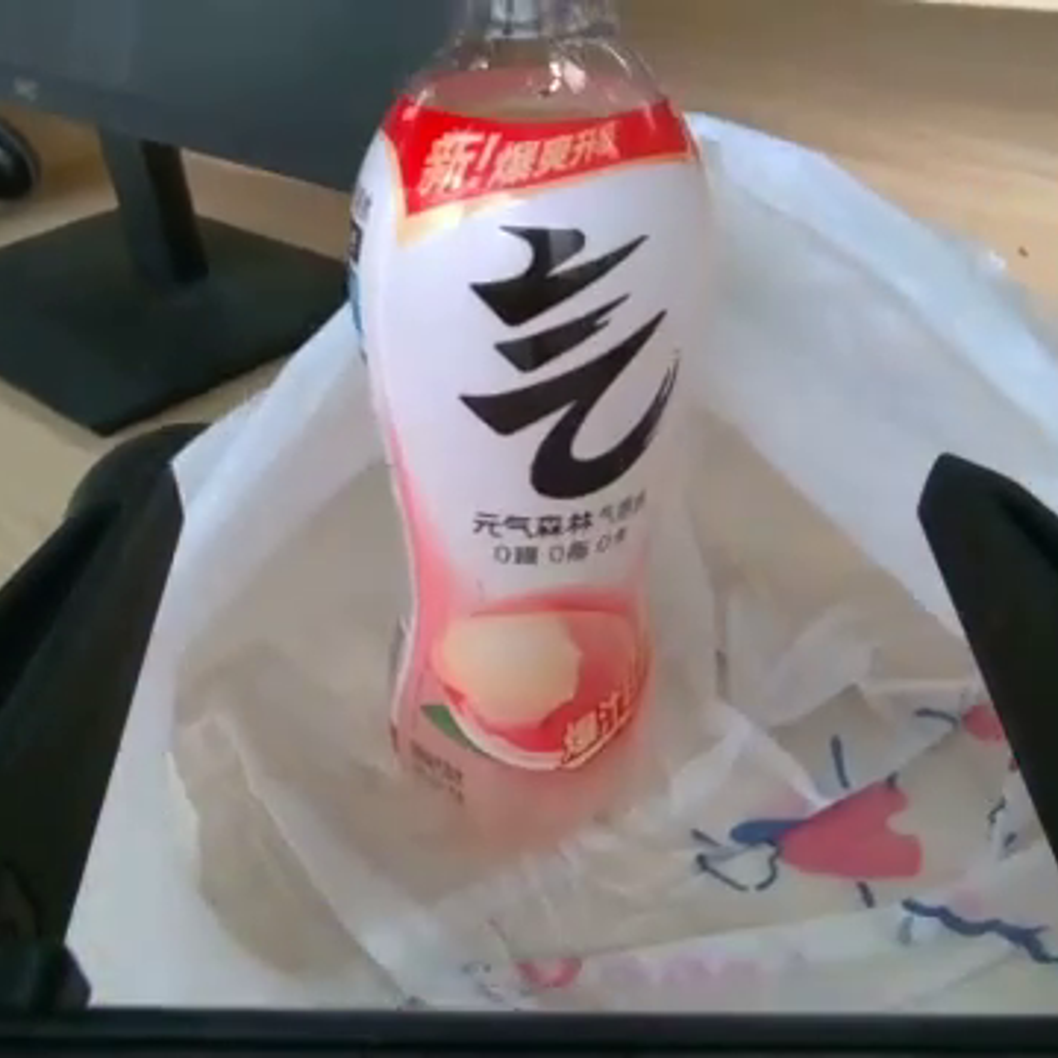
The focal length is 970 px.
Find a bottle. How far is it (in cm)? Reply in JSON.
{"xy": [533, 218], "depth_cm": 14.2}
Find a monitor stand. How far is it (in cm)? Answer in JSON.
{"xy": [121, 310], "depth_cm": 49.7}
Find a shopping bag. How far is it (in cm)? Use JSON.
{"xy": [806, 871], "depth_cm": 23.7}
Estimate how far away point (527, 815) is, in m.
0.227
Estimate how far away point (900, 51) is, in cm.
43.6
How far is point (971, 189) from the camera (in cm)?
45.4
